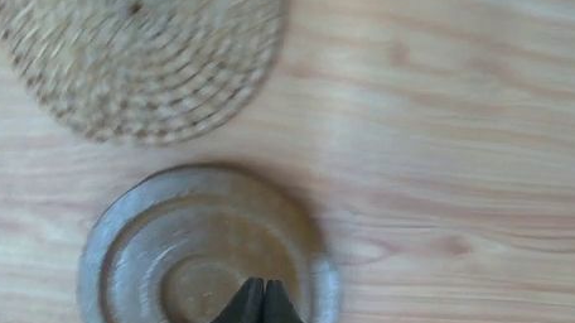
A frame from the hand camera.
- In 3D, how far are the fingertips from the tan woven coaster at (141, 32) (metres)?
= 0.109
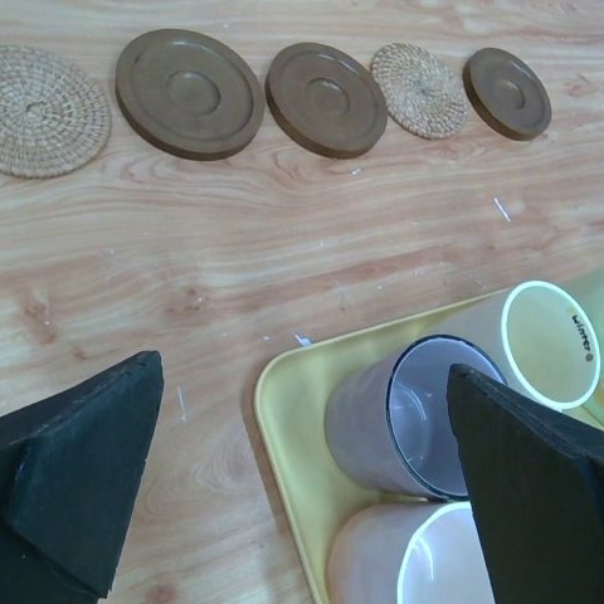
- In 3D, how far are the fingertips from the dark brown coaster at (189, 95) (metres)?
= 0.290
